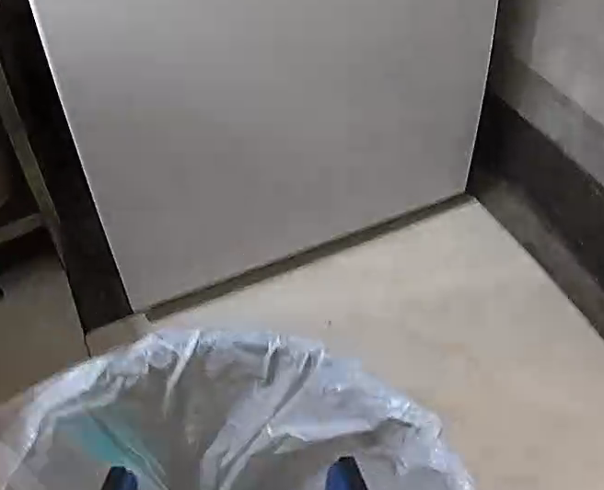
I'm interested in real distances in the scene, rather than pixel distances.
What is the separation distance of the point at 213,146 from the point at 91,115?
0.434 ft

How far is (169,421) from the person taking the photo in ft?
1.078

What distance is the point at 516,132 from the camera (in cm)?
80.3

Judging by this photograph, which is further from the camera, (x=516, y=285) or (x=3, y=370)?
(x=516, y=285)

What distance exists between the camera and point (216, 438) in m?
0.324

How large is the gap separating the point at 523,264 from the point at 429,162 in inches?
7.61

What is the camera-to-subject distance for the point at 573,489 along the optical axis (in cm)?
52.8

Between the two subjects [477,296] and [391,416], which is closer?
[391,416]

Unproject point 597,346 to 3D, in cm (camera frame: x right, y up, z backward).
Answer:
(38.8, -11.4, -66.3)

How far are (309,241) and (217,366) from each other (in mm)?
425

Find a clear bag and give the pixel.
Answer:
(45,425)

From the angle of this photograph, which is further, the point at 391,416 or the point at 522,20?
the point at 522,20

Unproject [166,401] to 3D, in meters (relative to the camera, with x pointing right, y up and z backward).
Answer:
(-0.079, -0.091, -0.317)

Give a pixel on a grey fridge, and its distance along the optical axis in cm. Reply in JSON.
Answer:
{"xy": [259, 3], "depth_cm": 48.7}

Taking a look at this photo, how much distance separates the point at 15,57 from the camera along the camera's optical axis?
1.851 ft

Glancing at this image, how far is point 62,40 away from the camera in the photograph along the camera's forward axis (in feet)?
1.381

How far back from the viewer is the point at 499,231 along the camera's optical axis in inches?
31.66

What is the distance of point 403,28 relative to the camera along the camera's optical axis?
583 millimetres

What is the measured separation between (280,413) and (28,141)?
0.478 metres
